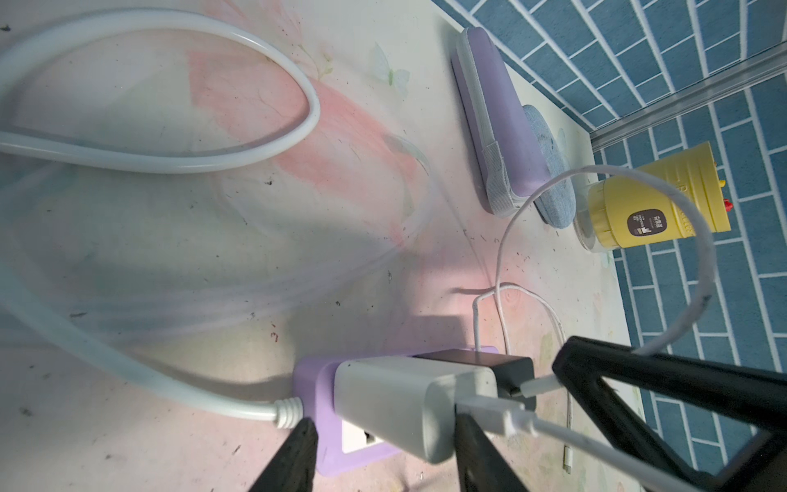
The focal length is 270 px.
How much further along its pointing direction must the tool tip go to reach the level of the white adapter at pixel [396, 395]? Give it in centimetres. 0.6
